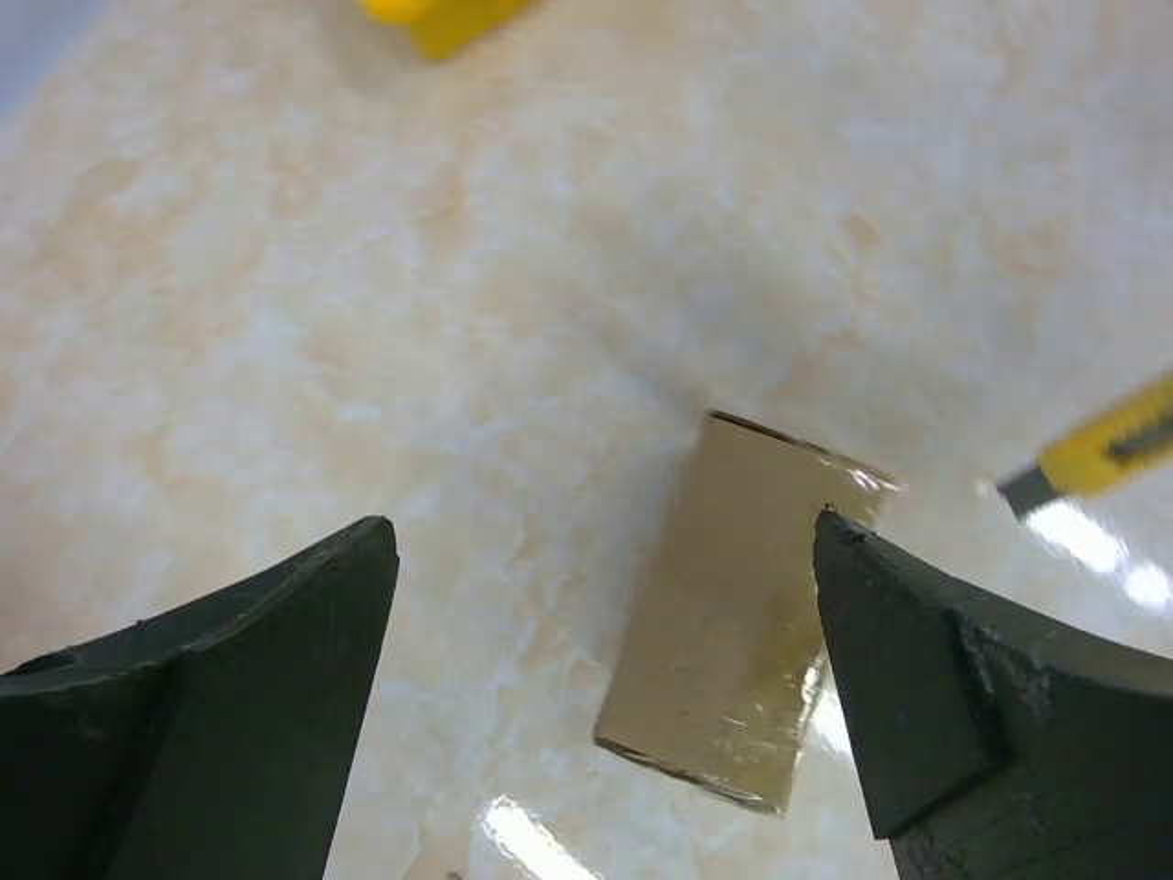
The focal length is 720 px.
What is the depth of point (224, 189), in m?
0.388
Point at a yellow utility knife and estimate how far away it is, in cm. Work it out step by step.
Pixel: (1126, 440)
Edge pixels: (1081, 425), (1117, 483)
Size in pixels = √((1117 − 1081)² + (483 − 425)²) = 68 px
Actual size ≈ 1.9 cm
Distance = focal length × actual size ÷ size in pixels = 720 × 1.9 ÷ 68 = 20.1 cm
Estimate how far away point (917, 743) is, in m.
0.099
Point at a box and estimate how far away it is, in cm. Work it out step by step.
Pixel: (715, 686)
Edge pixels: (684, 778), (799, 443)
Size in pixels = √((799 − 684)² + (778 − 443)²) = 354 px
Actual size ≈ 11.0 cm
Distance = focal length × actual size ÷ size in pixels = 720 × 11.0 ÷ 354 = 22.4 cm
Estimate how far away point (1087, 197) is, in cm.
32.9
